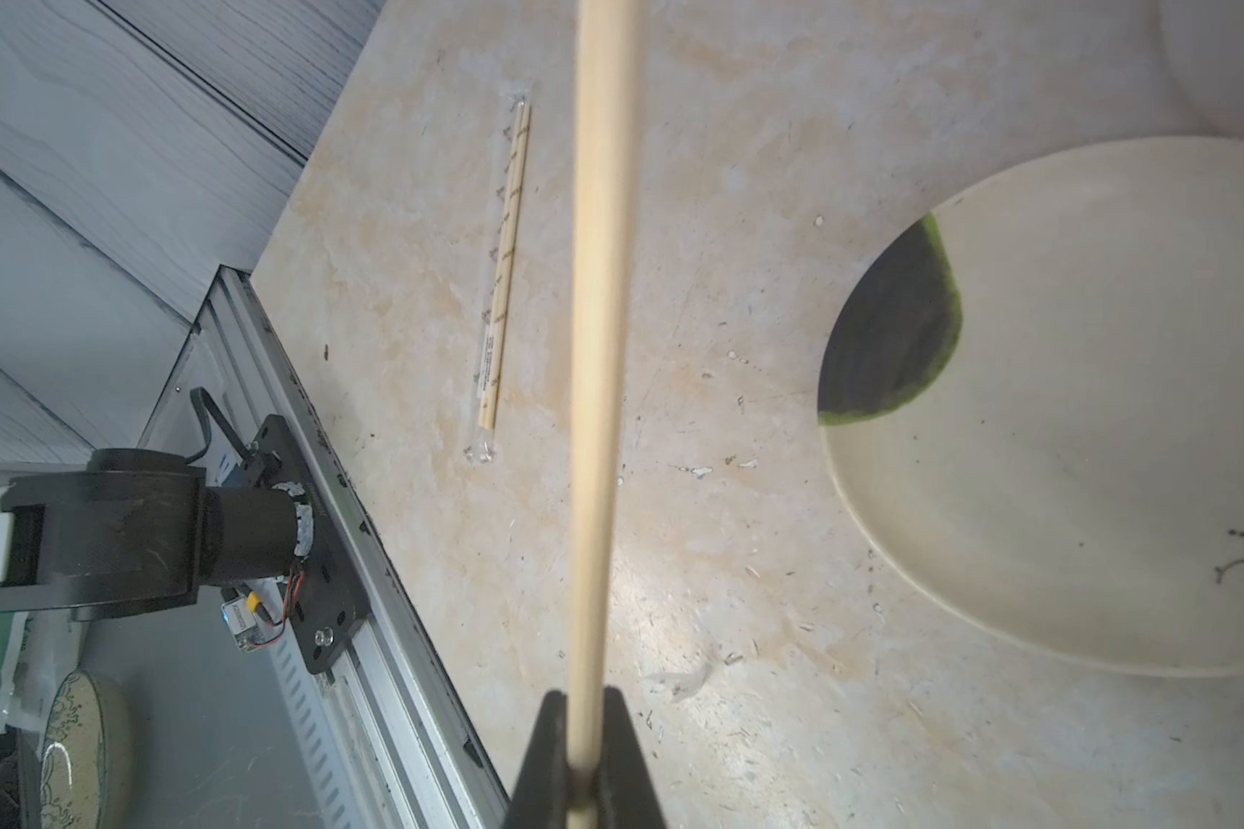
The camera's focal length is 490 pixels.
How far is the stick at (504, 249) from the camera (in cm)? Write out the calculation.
True span ≈ 19.7 cm
Edges: (483, 428), (523, 101)
Span in the image = √((523 - 483)² + (428 - 101)²) = 329 px
Depth = focal length · true span / span in the image = 490 · 19.7 / 329 = 29.3 cm
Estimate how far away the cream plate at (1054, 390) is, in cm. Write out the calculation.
True span ≈ 15.1 cm
Edges: (1053, 155), (1053, 651)
Span in the image = 651 - 155 = 496 px
Depth = focal length · true span / span in the image = 490 · 15.1 / 496 = 14.9 cm
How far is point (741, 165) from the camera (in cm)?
23.1
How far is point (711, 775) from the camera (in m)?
0.207
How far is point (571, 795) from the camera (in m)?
0.073
